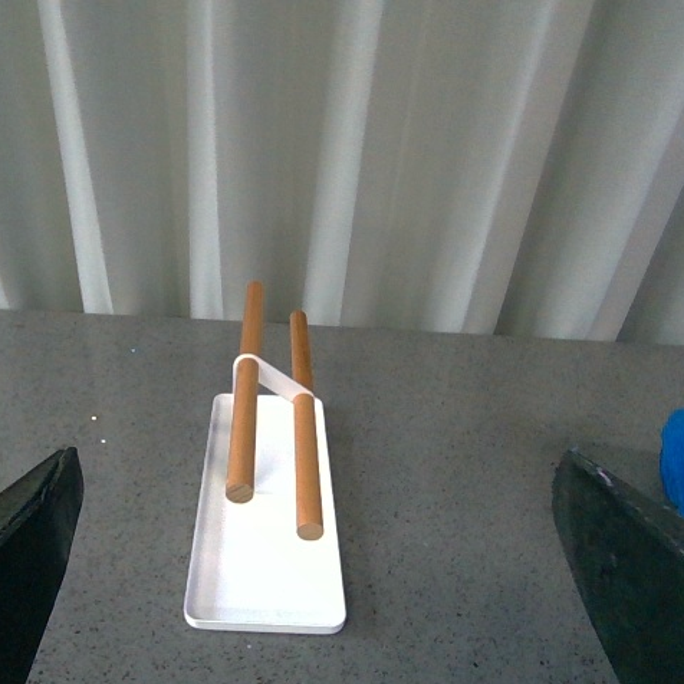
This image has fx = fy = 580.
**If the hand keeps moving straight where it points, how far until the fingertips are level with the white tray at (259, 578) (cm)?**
18.5

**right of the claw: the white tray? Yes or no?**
No

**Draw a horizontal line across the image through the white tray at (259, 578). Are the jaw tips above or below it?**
Above

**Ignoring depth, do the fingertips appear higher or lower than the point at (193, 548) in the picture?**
Higher

